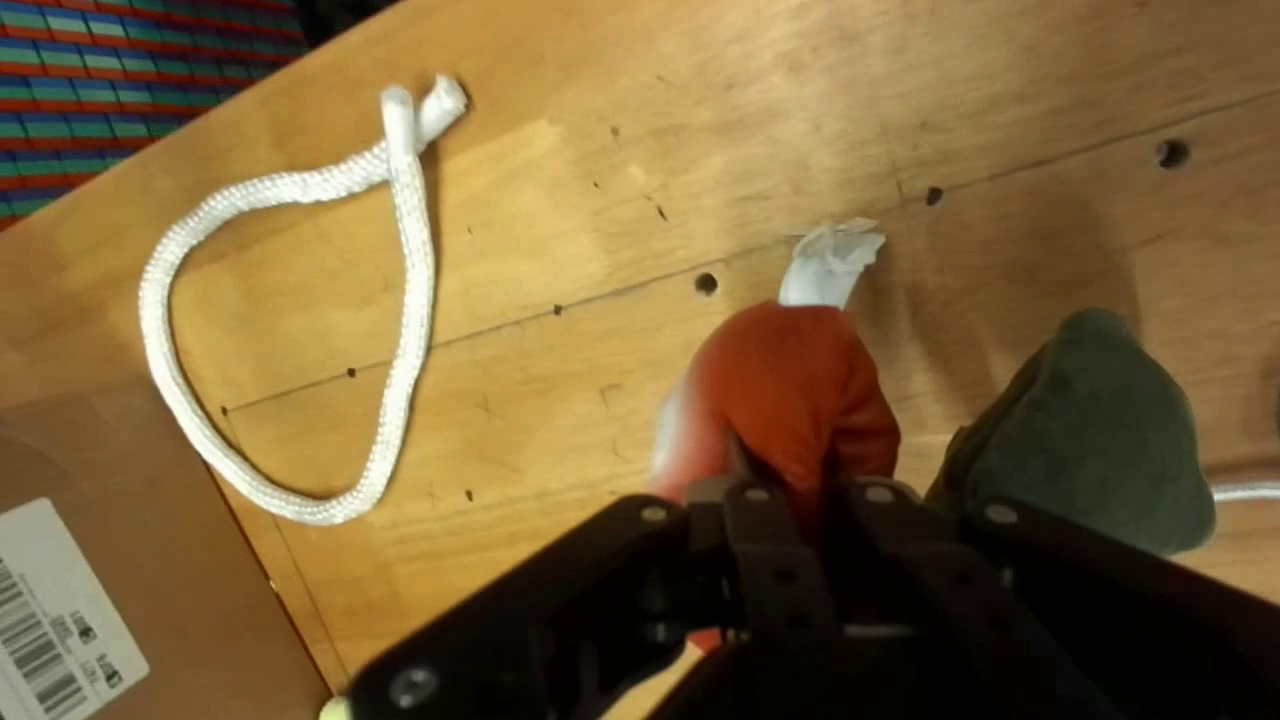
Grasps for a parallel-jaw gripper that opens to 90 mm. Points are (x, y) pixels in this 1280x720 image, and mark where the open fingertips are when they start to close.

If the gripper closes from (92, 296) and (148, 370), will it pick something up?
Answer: No

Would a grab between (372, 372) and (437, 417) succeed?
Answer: Yes

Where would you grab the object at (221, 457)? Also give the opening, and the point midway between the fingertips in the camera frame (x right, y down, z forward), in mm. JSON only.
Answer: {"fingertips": [[197, 165], [258, 255]], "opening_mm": 56, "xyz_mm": [-216, -80, 383]}

